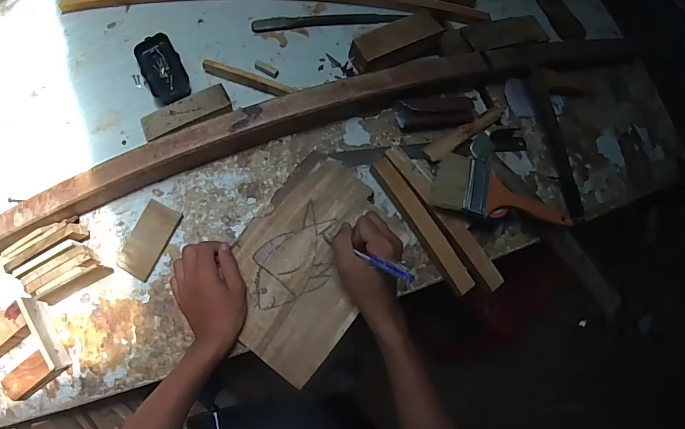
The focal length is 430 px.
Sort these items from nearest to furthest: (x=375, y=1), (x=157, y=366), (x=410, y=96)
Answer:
(x=157, y=366), (x=410, y=96), (x=375, y=1)

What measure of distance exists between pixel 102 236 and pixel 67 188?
0.081 meters

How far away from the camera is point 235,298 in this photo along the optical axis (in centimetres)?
43.8

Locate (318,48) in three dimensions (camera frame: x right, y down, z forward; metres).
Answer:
(-0.029, -0.245, 0.594)

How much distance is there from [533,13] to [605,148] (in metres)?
0.279

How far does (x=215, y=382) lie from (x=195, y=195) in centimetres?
88.0

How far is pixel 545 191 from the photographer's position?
22.96 inches

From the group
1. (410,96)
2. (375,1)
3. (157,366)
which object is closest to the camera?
(157,366)

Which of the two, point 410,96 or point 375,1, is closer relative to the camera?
point 410,96

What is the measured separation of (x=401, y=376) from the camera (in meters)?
0.402

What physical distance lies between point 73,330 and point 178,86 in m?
0.359

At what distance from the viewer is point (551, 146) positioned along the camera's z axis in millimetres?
596

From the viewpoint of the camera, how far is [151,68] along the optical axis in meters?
0.537

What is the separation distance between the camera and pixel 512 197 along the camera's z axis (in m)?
0.505

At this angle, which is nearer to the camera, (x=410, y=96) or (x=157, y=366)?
(x=157, y=366)

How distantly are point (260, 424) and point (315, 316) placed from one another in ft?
2.966

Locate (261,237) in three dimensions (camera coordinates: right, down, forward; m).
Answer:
(-0.094, 0.026, 0.489)

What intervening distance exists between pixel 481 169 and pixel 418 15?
24.0 centimetres

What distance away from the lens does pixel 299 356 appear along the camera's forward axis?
18.14 inches

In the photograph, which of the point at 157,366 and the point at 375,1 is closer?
the point at 157,366

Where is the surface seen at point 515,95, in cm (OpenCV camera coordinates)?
(27.3, -19.4, 61.8)

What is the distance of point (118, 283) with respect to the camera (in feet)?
1.554

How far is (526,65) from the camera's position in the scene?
56.9 cm
